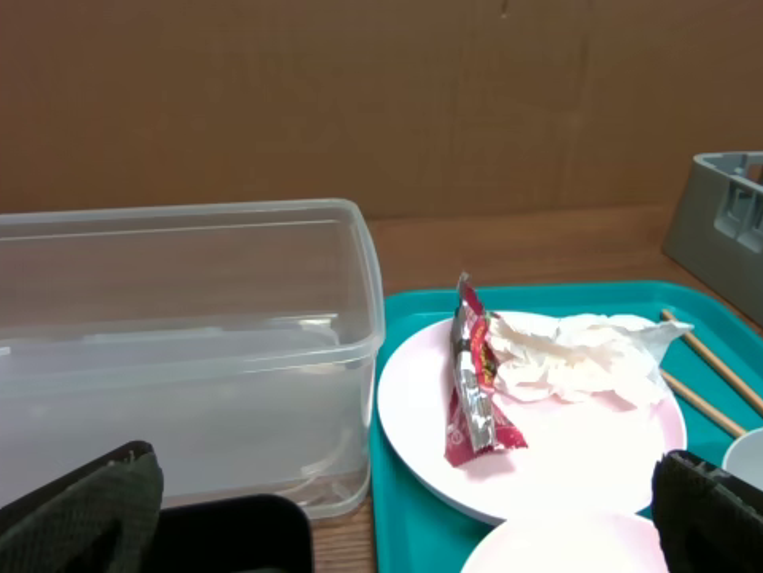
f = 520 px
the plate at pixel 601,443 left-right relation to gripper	right
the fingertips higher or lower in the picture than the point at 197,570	higher
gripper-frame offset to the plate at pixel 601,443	right: 11.8 cm, down: 15.3 cm, forward: 17.2 cm
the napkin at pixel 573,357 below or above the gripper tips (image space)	above
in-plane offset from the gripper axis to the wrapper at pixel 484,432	right: 4.1 cm, down: 12.5 cm
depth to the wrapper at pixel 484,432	28.6 cm
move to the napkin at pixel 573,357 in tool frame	right: 10.9 cm, down: 12.2 cm, forward: 22.1 cm
